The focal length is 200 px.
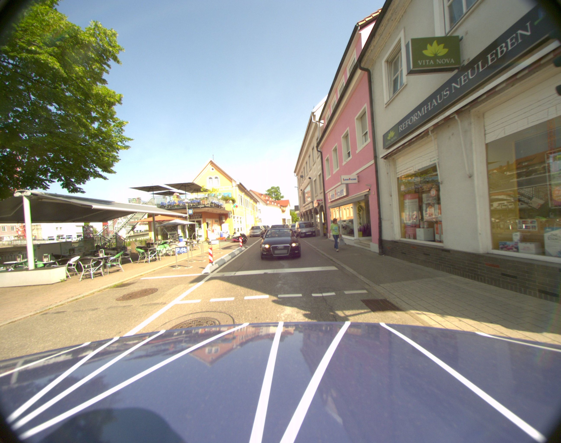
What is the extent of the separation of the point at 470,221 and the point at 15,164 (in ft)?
46.5

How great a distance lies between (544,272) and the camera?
10.2 ft

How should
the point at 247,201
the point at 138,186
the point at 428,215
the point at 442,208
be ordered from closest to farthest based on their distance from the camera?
the point at 442,208, the point at 428,215, the point at 138,186, the point at 247,201

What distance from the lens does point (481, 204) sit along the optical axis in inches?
155

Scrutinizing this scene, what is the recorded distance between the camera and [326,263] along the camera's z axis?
317 inches

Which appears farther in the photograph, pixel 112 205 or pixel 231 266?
pixel 112 205

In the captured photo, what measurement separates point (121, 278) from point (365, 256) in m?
9.81

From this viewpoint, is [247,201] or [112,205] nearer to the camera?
[112,205]

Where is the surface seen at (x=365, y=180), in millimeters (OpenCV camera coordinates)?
(3781, -1955, 8831)

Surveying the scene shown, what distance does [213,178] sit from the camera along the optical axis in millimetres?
31244

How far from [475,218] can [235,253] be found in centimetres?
973

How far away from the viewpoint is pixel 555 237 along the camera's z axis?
3.36 metres

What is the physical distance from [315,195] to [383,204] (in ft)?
43.9

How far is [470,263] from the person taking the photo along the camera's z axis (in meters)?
4.10

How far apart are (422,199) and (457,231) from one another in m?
3.02

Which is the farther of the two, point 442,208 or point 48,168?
point 48,168

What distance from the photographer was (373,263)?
8.22 m

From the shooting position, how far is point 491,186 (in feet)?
12.7

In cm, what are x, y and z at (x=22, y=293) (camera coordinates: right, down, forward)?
(-858, 231, 652)

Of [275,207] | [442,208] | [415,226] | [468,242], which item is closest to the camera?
[468,242]

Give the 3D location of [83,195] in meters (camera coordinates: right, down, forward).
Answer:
(-9.49, -1.36, 9.44)

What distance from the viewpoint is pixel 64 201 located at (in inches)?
316

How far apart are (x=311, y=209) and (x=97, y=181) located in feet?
60.8
